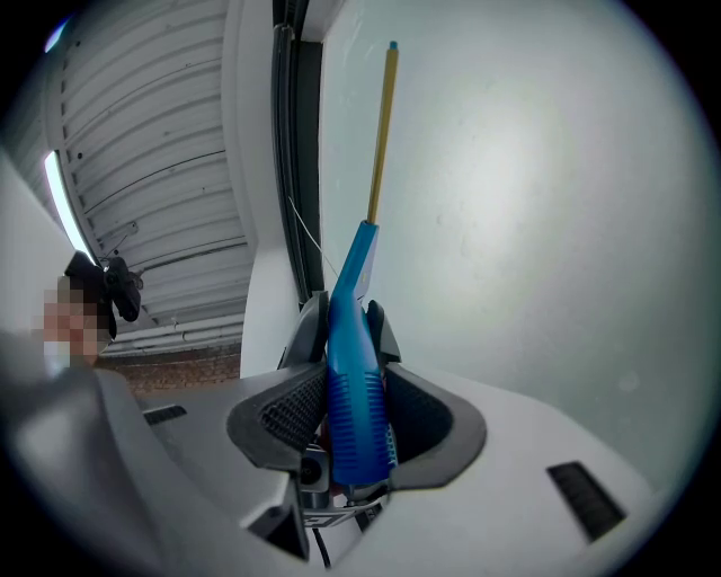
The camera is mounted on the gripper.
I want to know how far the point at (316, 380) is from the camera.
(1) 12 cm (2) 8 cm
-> (2)
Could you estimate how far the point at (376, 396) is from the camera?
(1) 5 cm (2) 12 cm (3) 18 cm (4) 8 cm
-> (4)
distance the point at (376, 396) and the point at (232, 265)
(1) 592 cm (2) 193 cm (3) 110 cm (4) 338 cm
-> (2)
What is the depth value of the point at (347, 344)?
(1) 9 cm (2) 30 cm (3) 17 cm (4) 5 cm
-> (1)
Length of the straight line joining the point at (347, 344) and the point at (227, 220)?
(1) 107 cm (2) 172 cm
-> (2)
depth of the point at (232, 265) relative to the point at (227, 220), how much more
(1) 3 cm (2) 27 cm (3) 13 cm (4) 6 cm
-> (2)
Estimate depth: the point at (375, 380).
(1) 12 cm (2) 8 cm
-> (2)
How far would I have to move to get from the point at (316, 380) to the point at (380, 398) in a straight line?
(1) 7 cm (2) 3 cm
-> (2)
